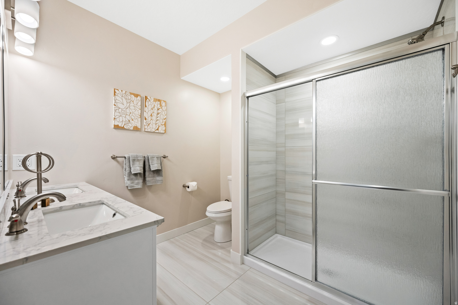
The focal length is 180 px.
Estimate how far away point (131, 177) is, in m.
2.064
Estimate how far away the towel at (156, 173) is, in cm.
229.6
